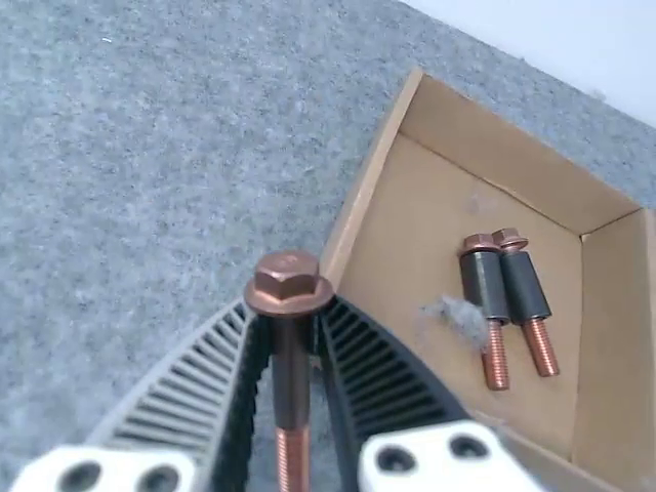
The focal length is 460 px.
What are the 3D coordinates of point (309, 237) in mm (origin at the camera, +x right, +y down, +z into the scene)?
(-9, -5, 212)

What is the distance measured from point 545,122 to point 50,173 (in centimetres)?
30.1

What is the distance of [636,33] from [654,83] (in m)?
0.048

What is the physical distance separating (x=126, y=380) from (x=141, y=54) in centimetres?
16.5

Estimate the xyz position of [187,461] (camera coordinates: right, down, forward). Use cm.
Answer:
(-2.2, 3.3, 7.1)

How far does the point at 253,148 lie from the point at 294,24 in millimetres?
108

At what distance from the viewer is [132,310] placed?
6.75 inches

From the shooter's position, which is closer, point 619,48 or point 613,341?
point 613,341

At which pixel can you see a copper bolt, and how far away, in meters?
(287,284), 0.103 meters

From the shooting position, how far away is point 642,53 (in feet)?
1.085

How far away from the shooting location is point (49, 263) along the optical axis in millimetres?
171

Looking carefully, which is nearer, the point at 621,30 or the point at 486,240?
the point at 486,240

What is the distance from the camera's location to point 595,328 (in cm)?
22.8

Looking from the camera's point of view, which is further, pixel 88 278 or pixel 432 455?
pixel 88 278

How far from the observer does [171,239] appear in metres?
0.190

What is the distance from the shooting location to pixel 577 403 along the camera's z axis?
0.213 meters

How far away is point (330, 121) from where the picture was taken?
10.01 inches

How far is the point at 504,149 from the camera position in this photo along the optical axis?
249mm

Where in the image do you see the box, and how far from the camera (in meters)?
[369, 195], 0.176 meters
